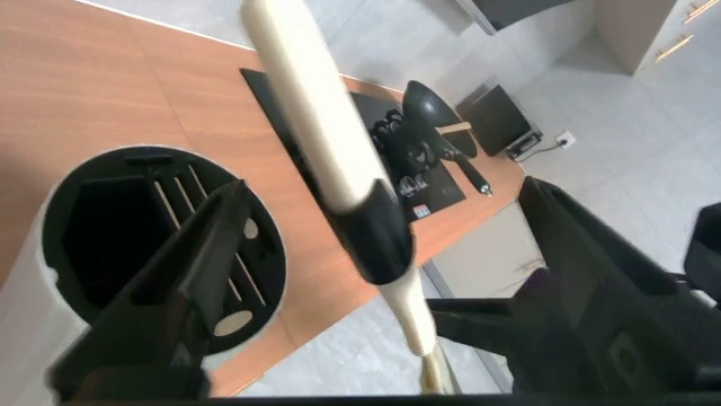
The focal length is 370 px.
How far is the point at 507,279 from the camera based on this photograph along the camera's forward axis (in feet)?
6.378

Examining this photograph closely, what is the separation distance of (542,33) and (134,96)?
4.902 ft

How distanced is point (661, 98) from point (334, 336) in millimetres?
1795

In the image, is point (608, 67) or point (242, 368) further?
point (608, 67)

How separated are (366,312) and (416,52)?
1.189 metres

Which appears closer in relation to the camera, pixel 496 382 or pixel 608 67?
pixel 608 67

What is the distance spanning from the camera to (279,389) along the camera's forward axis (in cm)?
125.9

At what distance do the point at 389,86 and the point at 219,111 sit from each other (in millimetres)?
708

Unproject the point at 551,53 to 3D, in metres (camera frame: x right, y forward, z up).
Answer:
(0.895, 1.690, 0.722)

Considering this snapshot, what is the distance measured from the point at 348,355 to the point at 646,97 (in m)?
1.771

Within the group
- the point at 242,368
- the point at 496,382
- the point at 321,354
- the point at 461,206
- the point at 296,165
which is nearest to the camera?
the point at 242,368

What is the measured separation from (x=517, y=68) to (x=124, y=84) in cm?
160.7

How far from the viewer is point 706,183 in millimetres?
1583

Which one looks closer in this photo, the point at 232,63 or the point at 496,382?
the point at 232,63

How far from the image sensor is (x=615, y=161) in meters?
1.747

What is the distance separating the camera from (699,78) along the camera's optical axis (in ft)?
5.073

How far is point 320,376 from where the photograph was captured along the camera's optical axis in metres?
1.421

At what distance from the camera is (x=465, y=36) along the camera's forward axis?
1.162 metres

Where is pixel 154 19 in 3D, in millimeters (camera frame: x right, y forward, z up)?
(-353, 624, 326)

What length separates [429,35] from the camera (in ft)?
3.449

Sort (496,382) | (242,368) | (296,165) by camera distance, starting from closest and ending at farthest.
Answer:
(242,368) → (296,165) → (496,382)

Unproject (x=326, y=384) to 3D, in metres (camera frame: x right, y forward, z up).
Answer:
(-0.130, 1.426, -0.684)

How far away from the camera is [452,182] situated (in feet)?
3.847
